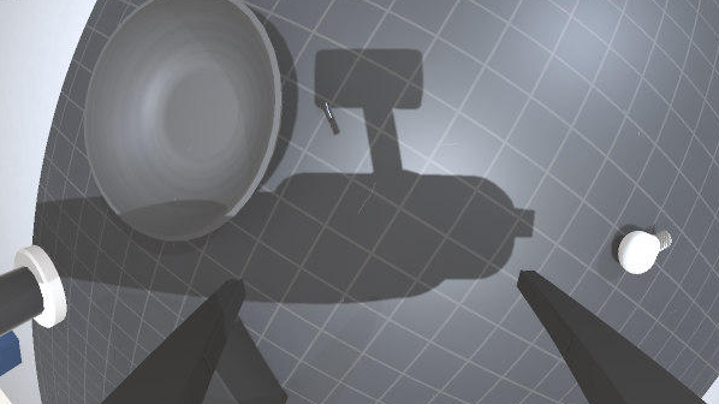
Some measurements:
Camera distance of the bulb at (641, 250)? 6.0 inches
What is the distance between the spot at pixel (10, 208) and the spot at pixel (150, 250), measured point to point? 92.9 inches
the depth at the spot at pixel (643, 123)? 6.4 inches
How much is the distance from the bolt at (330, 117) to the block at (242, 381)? 6.8 inches
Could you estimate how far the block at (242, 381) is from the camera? 7.4 inches
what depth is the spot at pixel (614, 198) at 6.9 inches
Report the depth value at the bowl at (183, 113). 7.7 inches
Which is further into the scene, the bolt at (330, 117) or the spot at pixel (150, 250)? the spot at pixel (150, 250)
